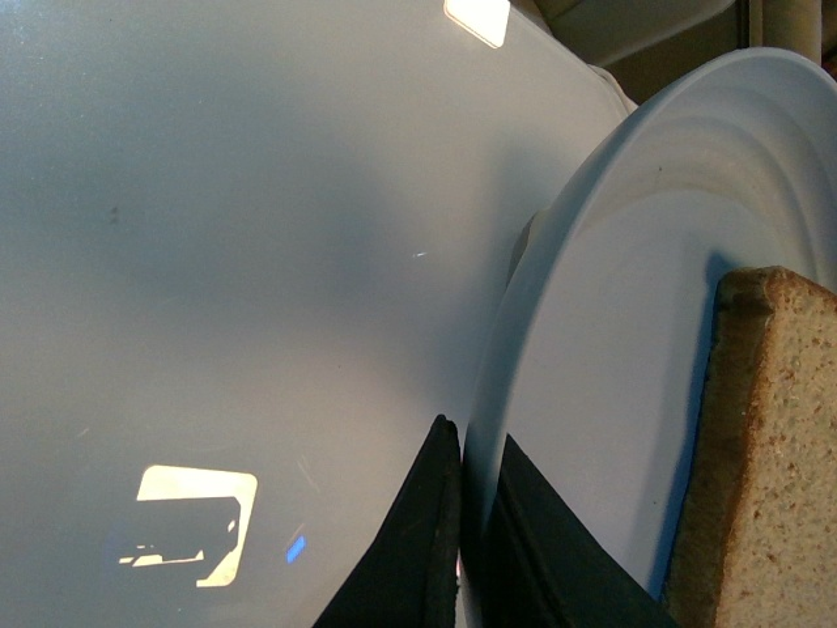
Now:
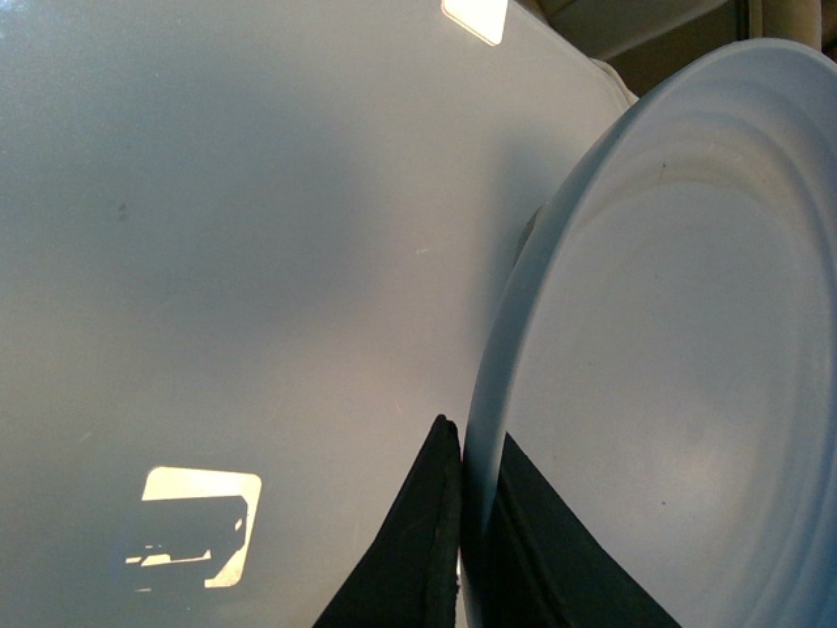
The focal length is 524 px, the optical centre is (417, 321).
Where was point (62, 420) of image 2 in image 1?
[54, 421]
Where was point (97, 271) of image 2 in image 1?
[90, 272]
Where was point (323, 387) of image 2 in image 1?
[317, 389]
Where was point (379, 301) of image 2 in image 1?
[374, 303]
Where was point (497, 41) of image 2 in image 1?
[499, 43]
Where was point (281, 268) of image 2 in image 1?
[276, 270]
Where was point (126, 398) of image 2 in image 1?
[118, 399]
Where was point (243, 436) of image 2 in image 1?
[237, 437]
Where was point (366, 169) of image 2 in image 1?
[362, 171]
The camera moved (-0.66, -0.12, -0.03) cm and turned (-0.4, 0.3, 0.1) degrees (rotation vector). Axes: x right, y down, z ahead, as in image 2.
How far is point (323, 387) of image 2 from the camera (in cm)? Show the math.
Same point in image 1: (317, 389)
Lens distortion: small
Without the rotation = (317, 389) rotated by (0.4, -0.3, -0.1) degrees = (314, 386)
Parallax in x = 314 - 323 = -9 px, too small to triangulate
Depth by eye ≈ 38.9 cm
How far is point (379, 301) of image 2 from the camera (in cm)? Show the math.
Same point in image 1: (374, 303)
Lens distortion: small
Without the rotation = (374, 303) rotated by (0.4, -0.3, -0.1) degrees = (371, 299)
Parallax in x = 371 - 379 = -8 px, too small to triangulate
Depth by eye ≈ 42.3 cm
